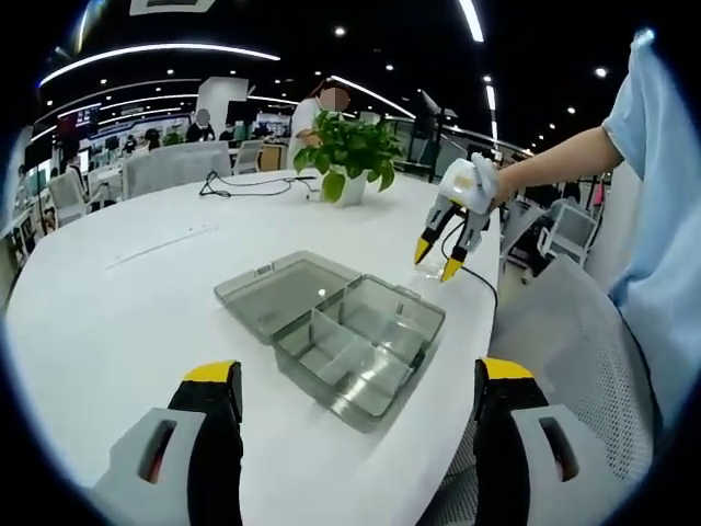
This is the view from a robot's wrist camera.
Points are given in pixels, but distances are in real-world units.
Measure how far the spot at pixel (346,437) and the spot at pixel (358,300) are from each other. about 17.6 cm
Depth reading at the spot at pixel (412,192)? about 118.9 cm
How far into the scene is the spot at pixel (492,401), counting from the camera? about 6.7 cm
